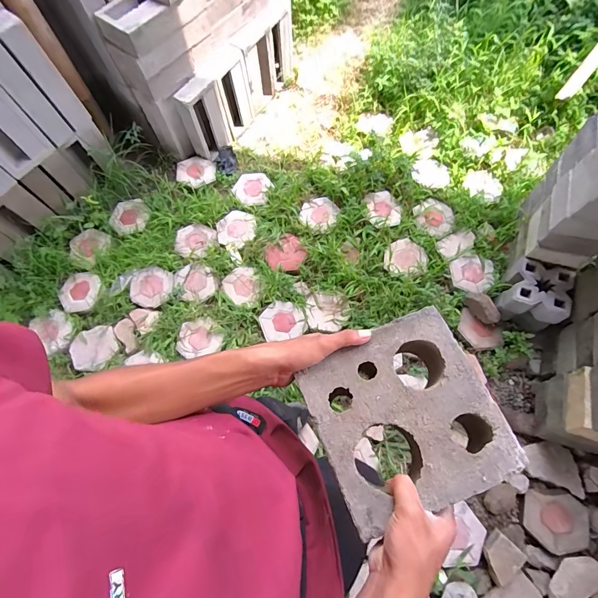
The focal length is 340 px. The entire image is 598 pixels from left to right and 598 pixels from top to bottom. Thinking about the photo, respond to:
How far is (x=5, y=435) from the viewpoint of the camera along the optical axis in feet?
0.587

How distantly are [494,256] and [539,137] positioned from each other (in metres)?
0.793

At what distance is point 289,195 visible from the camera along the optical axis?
66.24 inches

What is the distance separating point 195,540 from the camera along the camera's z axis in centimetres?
22.0

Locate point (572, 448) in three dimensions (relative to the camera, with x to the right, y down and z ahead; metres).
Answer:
(0.999, 0.545, 1.247)

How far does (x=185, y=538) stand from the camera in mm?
215

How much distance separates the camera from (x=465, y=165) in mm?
1703

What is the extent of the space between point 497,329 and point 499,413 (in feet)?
3.997

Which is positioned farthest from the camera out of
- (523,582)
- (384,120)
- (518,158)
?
(384,120)

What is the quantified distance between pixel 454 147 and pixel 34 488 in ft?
6.549

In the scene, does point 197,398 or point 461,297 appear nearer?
point 197,398

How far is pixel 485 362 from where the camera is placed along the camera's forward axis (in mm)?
1408

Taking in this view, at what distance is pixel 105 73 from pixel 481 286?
74.88 inches

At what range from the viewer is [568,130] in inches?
67.81

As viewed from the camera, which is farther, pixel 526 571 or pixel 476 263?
pixel 476 263

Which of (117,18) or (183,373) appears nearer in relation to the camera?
(183,373)

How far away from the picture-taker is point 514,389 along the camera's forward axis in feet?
4.616

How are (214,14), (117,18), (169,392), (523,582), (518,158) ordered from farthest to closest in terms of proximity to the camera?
(518,158) > (214,14) > (117,18) > (523,582) > (169,392)

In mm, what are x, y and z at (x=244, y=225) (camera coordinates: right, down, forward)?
(-267, -362, 1678)

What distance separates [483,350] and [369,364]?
124.2 centimetres

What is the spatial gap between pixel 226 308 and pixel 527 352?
1.249 m

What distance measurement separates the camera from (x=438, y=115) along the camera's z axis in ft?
5.913

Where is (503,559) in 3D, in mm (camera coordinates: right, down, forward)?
(668, 850, 1115)
